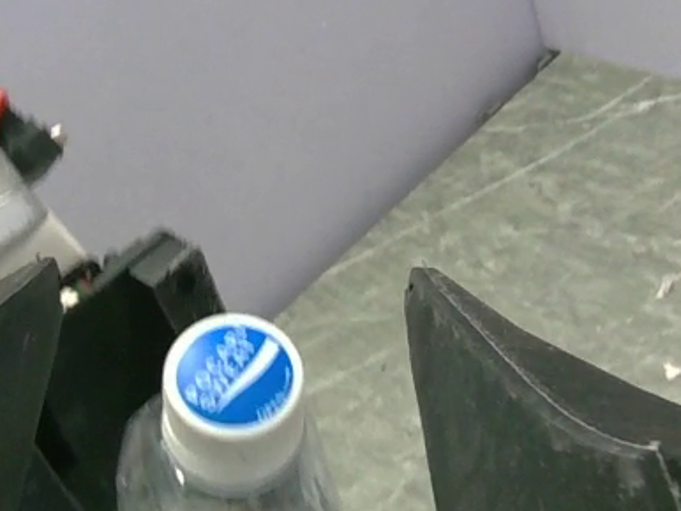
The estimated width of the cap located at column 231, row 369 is 3 cm.
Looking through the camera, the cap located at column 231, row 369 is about 16 cm away.
